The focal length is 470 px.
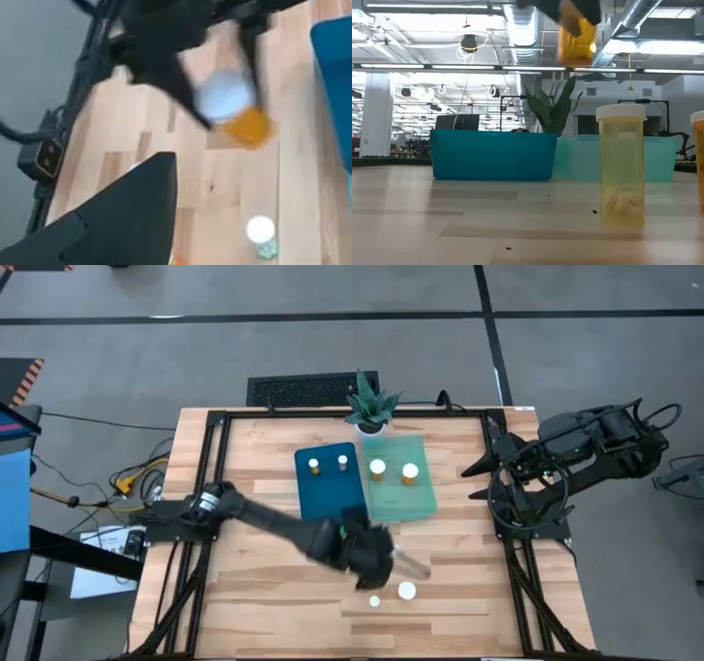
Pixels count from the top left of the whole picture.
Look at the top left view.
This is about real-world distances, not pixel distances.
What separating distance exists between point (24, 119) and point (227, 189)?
1496mm

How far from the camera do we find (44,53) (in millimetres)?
2063

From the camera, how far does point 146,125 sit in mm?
627

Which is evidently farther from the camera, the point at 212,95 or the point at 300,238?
the point at 300,238

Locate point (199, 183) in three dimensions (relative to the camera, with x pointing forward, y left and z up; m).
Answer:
(0.561, -0.029, -0.059)

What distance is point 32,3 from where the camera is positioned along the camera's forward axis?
2.272 metres

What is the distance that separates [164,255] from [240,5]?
0.258 m

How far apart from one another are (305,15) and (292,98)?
149mm

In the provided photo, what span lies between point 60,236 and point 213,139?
52.3 cm

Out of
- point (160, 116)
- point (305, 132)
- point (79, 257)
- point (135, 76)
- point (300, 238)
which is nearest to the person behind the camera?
point (79, 257)

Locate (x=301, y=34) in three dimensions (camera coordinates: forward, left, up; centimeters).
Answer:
(64.1, -17.8, 13.8)

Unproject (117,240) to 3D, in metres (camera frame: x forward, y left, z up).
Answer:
(0.070, 0.008, -0.015)

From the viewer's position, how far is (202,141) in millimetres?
592

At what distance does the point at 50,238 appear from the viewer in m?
0.070

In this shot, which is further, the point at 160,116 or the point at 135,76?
the point at 160,116

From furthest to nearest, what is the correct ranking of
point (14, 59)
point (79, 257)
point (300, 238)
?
1. point (14, 59)
2. point (300, 238)
3. point (79, 257)

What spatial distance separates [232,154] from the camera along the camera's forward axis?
570mm

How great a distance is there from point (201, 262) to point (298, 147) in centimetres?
17.3

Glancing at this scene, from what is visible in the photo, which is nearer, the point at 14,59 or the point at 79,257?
the point at 79,257

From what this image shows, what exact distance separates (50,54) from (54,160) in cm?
152.7

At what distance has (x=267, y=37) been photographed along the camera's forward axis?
65.4 centimetres

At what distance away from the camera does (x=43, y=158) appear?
0.594m

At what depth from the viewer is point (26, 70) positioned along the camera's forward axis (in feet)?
6.661
